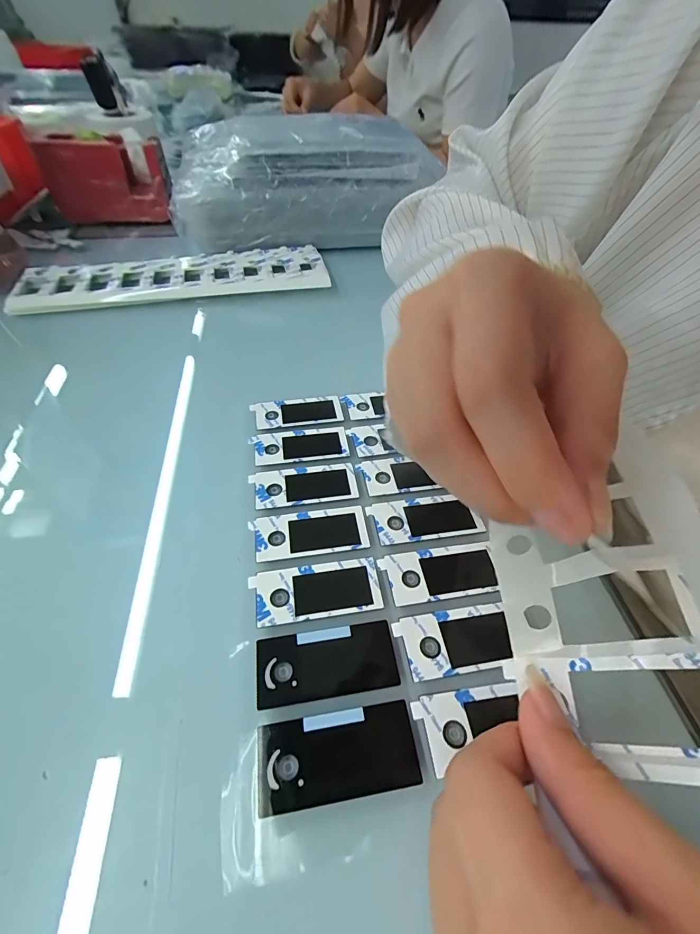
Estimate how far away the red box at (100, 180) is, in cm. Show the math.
Edges: (44, 177), (168, 177)
Real span ≈ 15.1 cm
Span in the image = 168 − 44 = 124 px
Focal length ≈ 390 px
Distance from the camera = focal length × real span / span in the image = 390 × 15.1 / 124 = 47.5 cm
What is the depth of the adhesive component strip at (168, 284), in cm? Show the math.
Edges: (8, 295), (327, 268)
Real span ≈ 32.1 cm
Span in the image = √((327 − 8)² + (295 − 268)²) = 320 px
Distance from the camera = focal length × real span / span in the image = 390 × 32.1 / 320 = 39.1 cm
